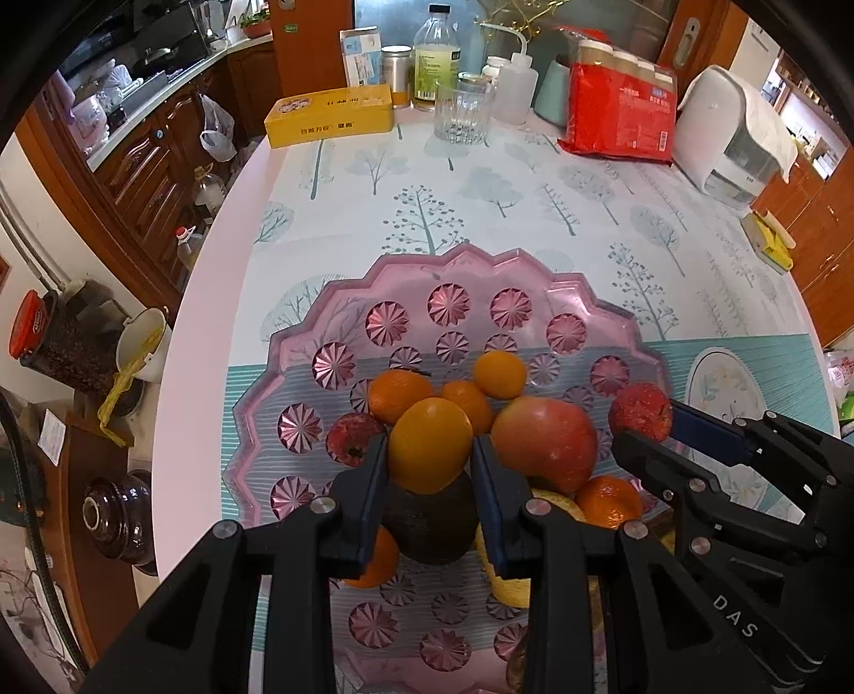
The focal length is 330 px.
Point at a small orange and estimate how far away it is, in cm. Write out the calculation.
Pixel: (395, 388)
Opposite edges: (370, 411), (419, 374)
Apparent span = sqrt((419 - 370)^2 + (411 - 374)^2) = 61 px
Actual span: about 3.6 cm
Distance = focal length * actual span / apparent span = 330 * 3.6 / 61 = 19.5 cm
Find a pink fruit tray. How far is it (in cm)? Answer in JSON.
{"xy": [434, 630], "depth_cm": 14.1}
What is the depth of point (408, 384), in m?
0.186
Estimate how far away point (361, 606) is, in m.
0.142
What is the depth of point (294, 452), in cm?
17.2
